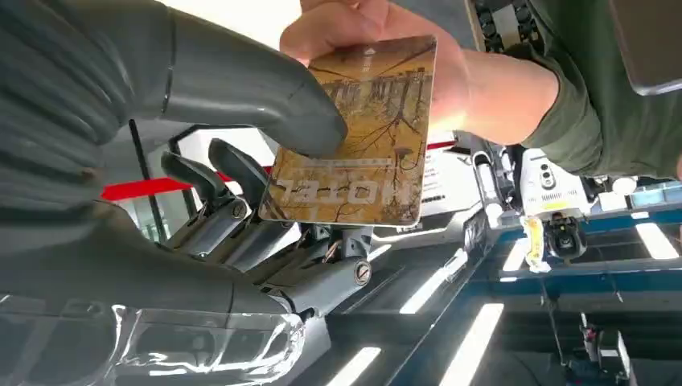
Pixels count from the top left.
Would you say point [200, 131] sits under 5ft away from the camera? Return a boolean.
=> False
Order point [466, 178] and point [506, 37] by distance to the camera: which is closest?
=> Point [506, 37]
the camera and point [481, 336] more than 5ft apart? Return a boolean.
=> True
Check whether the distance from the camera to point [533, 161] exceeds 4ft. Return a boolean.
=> True
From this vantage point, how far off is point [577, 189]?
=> ~5.4ft
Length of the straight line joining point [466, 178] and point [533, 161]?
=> ~19.2ft
